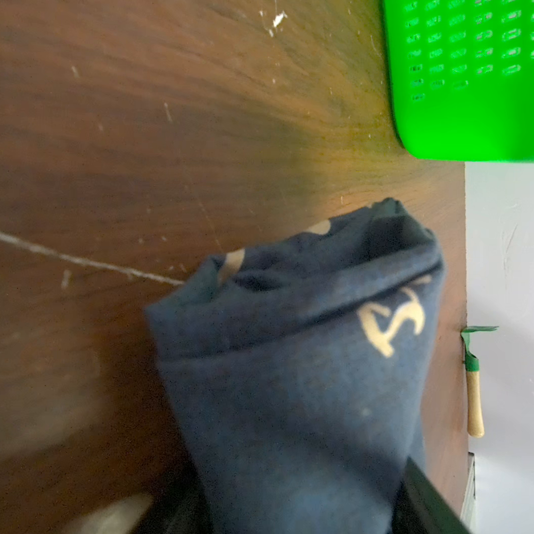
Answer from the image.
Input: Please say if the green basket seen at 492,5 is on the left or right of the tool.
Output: Right, no doubt.
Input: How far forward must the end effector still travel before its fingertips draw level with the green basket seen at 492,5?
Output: The green basket seen at 492,5 is 14.8 cm ahead.
